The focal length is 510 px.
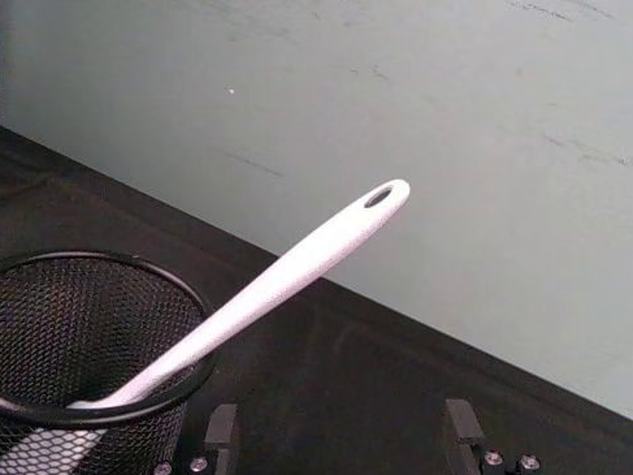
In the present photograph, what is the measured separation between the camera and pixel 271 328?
0.368 meters

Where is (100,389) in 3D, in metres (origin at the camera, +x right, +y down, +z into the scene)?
(-0.101, 0.071, 0.236)

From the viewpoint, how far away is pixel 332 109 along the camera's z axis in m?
0.703

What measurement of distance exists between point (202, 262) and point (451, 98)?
414 mm

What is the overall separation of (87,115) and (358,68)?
454 mm

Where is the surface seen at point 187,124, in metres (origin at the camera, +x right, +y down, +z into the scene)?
(-0.197, -0.173, 0.774)

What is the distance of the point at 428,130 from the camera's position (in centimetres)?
67.7

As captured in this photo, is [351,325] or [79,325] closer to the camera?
[79,325]

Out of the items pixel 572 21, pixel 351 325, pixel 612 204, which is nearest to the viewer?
pixel 351 325

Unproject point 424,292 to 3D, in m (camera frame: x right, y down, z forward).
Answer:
(0.160, 0.081, 0.768)

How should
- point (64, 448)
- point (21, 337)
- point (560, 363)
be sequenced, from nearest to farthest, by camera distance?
point (64, 448) < point (21, 337) < point (560, 363)

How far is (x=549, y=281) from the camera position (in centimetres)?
70.8

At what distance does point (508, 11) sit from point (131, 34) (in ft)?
1.715

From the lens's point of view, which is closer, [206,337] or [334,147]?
[206,337]

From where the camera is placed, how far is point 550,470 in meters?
0.338

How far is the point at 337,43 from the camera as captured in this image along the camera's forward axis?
66.8cm

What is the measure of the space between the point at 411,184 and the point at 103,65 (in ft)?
1.657

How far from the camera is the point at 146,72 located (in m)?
0.763

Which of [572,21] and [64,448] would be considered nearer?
[64,448]

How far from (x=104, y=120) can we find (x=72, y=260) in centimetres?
68.7

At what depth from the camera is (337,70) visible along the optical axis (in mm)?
681

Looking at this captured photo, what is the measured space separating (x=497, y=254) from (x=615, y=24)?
310mm

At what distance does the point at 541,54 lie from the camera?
1.990ft
